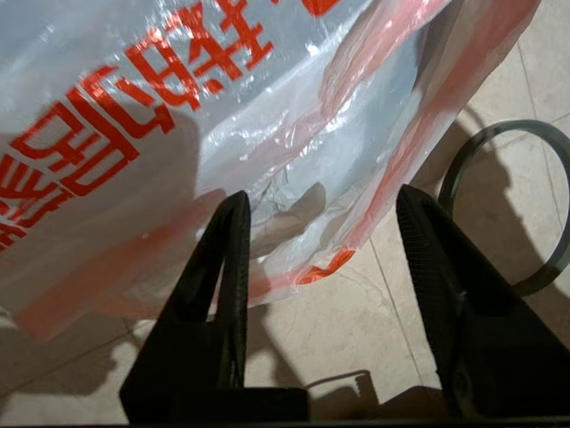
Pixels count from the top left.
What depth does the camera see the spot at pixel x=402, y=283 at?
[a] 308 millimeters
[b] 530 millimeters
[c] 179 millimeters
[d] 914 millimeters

[b] 530 millimeters

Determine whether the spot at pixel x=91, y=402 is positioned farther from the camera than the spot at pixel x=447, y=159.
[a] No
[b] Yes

[a] No

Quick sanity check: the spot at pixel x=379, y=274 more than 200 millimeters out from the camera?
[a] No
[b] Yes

[b] Yes

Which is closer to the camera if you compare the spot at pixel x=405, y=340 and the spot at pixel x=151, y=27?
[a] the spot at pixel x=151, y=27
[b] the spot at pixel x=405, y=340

[a] the spot at pixel x=151, y=27

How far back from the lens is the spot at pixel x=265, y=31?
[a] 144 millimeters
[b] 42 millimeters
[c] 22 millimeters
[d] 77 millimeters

[a] 144 millimeters

